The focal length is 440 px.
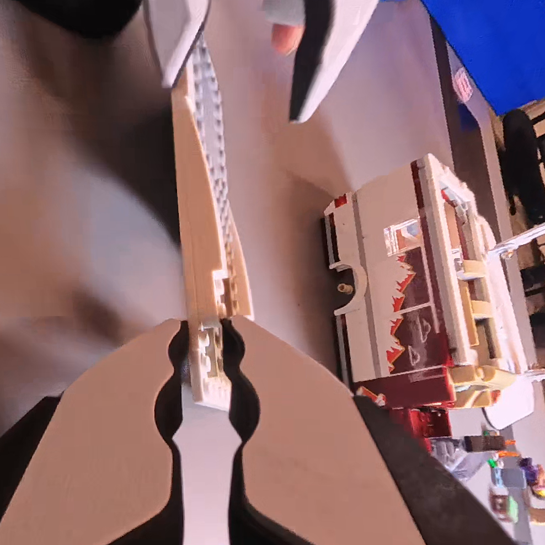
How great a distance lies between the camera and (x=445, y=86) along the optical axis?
0.623m

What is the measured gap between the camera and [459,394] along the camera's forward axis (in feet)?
0.838

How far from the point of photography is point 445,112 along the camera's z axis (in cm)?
59.0

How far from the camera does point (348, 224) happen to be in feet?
0.913

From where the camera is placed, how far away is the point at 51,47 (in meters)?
0.177

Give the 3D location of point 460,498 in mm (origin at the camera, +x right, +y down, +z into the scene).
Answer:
(30, 38, 73)

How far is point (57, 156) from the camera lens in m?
0.162

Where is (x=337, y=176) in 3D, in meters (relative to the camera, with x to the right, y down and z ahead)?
(0.039, -0.059, 0.330)

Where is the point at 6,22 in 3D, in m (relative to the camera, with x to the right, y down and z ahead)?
(-0.097, -0.087, 0.165)

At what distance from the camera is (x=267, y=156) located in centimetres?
27.1

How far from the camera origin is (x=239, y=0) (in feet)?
0.984

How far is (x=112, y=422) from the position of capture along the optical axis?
0.264 feet
